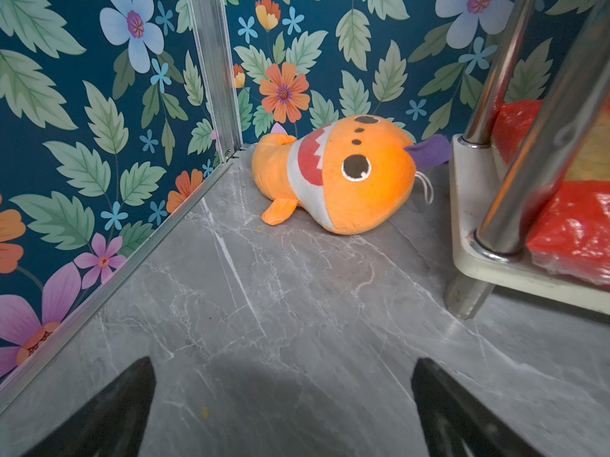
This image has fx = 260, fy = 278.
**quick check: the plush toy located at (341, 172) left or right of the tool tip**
right

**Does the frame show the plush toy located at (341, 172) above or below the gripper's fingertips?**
above

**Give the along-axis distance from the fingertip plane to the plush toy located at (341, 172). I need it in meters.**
about 0.161 m

